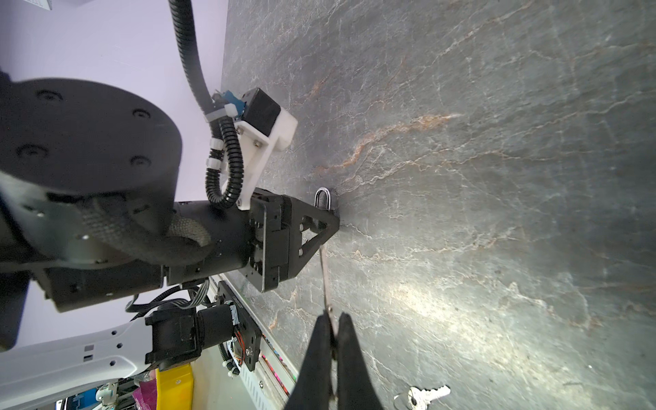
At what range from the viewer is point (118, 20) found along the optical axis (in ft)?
1.65

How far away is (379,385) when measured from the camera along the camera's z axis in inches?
8.31

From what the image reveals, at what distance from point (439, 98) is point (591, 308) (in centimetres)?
14.9

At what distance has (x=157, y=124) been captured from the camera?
0.360 ft

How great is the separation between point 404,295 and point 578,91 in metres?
0.17

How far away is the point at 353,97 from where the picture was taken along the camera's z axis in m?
0.25

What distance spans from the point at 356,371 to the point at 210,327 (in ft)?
1.40

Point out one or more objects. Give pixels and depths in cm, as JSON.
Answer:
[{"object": "key", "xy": [325, 280], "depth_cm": 26.7}]

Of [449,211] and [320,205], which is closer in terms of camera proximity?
[449,211]

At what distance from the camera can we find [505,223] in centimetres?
14.7

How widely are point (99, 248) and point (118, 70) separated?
63.7 centimetres

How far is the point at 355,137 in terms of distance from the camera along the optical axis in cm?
24.3

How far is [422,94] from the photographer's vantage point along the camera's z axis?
0.19 m

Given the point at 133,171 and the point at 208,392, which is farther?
the point at 208,392

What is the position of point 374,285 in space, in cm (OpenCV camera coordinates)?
(4.1, 7.9, 21.9)

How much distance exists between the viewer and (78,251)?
0.09 m

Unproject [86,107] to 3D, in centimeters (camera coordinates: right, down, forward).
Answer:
(-10.4, -3.6, 9.7)

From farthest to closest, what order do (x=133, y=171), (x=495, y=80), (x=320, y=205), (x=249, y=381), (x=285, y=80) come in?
(x=249, y=381), (x=285, y=80), (x=320, y=205), (x=495, y=80), (x=133, y=171)
